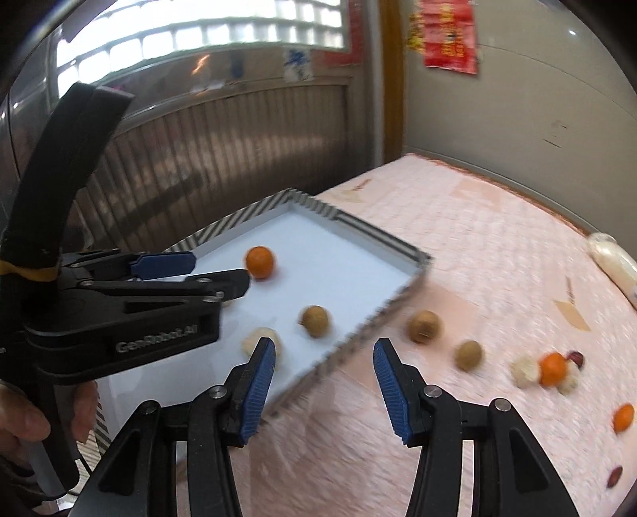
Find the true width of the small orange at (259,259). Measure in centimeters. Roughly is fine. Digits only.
3
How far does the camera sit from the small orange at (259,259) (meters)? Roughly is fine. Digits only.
0.24
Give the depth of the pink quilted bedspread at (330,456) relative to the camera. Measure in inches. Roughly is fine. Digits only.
5
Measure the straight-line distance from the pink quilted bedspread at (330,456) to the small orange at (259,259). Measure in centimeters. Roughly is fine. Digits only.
19
